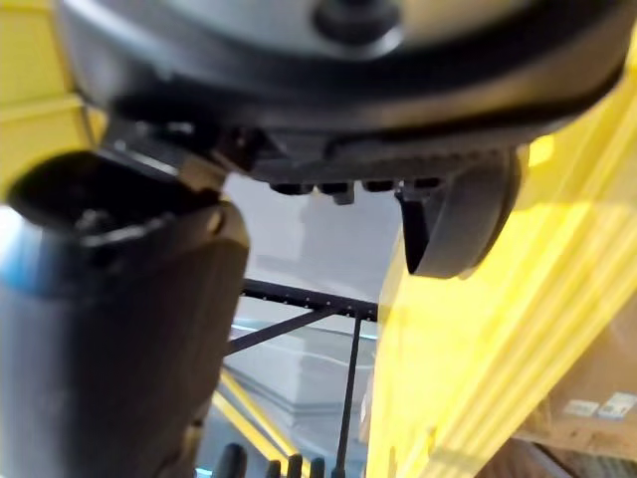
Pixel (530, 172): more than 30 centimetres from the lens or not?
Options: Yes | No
No
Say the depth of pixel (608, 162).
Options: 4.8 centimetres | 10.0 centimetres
10.0 centimetres
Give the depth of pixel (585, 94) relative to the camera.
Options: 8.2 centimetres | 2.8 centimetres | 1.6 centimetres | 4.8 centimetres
4.8 centimetres
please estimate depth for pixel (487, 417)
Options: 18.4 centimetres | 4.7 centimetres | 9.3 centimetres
18.4 centimetres
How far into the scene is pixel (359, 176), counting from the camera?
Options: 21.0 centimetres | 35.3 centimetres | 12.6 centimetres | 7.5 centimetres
7.5 centimetres
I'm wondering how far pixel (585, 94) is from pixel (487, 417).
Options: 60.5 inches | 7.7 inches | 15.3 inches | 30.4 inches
7.7 inches
